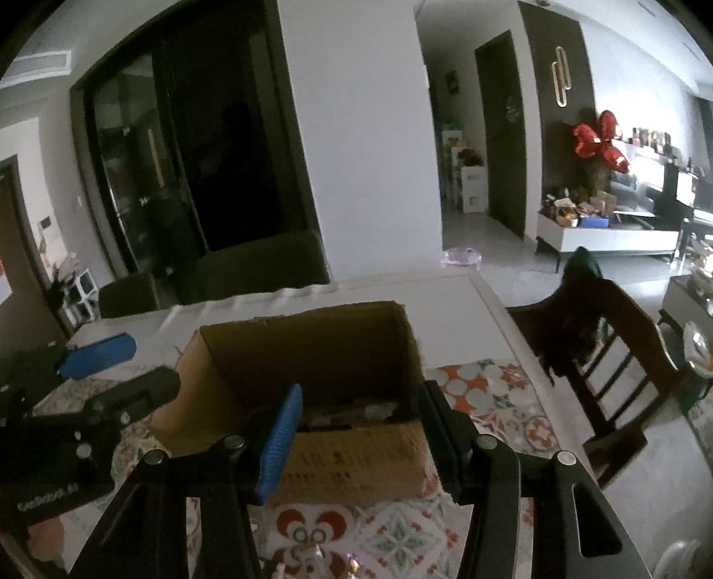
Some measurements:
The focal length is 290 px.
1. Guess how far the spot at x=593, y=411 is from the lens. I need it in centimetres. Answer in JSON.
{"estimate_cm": 34.2}
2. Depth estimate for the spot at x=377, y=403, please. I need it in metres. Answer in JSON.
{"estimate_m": 0.333}
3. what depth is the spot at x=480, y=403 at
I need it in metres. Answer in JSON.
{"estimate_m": 0.320}
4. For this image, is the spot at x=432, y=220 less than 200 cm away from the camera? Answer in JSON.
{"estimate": true}
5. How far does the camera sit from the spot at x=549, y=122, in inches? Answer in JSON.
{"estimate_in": 63.4}
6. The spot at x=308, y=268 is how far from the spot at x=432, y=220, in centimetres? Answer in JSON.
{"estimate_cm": 89.0}
